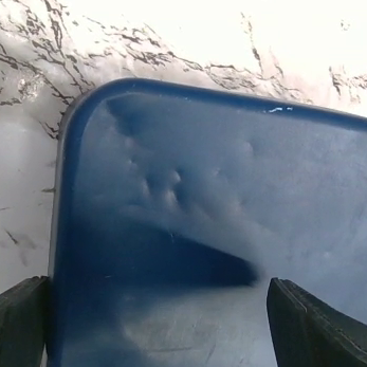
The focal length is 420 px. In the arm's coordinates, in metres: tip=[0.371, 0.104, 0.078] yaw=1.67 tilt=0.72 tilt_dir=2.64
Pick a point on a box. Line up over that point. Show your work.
Box: pixel (261, 190)
Going straight down, the gripper lands at: (161, 289)
Error right in the image ≈ 0.034 m
Error up in the image ≈ 0.035 m
Image right, in the arm's axes = (cos(yaw), sin(yaw)) = (cos(1.67), sin(1.67)) = (-0.099, 0.995)
Image up, in the arm's axes = (-sin(yaw), cos(yaw)) = (-0.995, -0.099)
Move = error right × image right + error up × image up = 0.034 × (-0.099, 0.995) + 0.035 × (-0.995, -0.099) = (-0.038, 0.030) m
New position = tip + move = (0.371, 0.104) + (-0.038, 0.030) = (0.333, 0.134) m
Length of the move = √((-0.038)² + 0.030²) = 0.048 m
Already lined up (within 0.02 m)? 0.048 ≥ 0.02, so no
